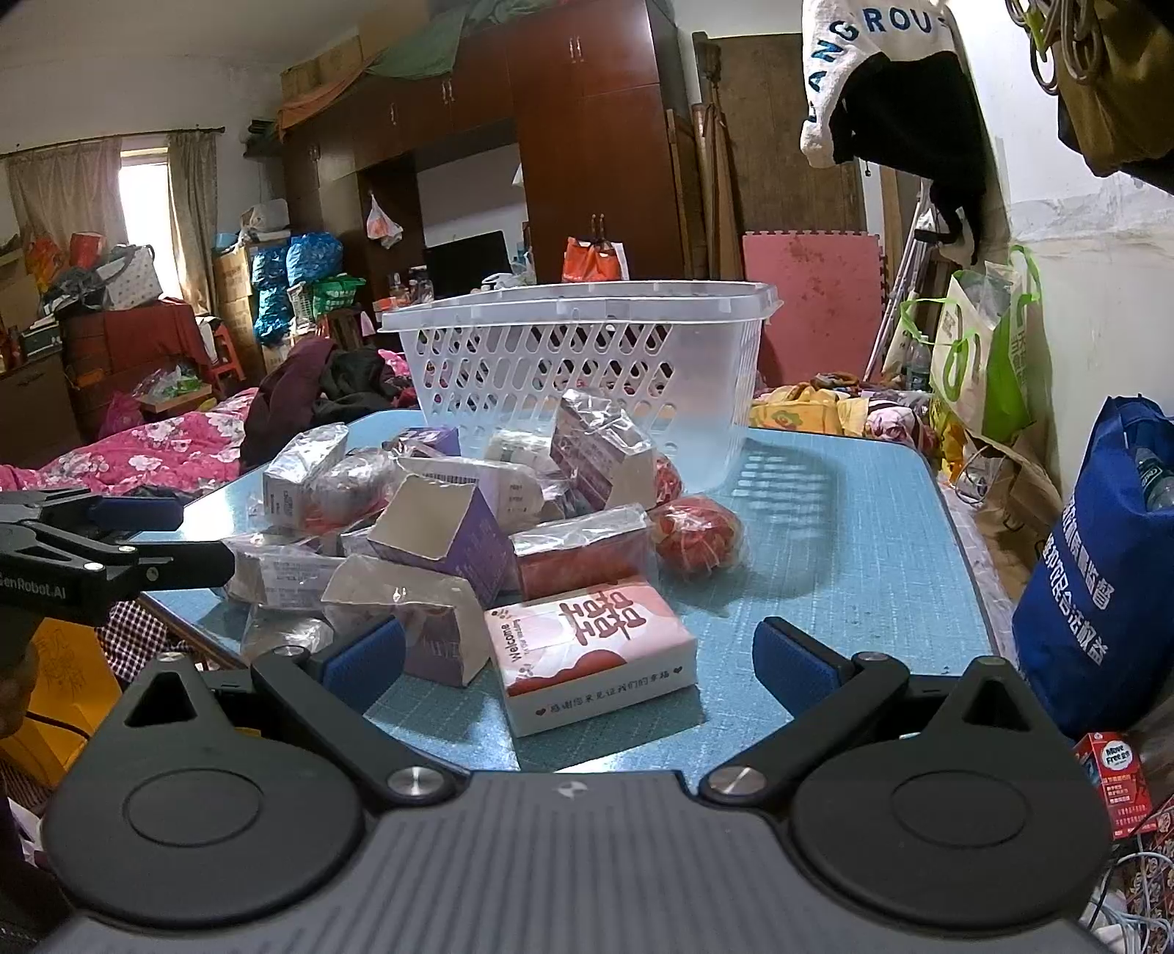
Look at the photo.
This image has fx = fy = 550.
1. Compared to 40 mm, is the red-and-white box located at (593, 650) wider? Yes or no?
Yes.
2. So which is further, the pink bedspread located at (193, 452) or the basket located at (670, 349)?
pink bedspread
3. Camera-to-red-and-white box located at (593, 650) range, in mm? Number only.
187
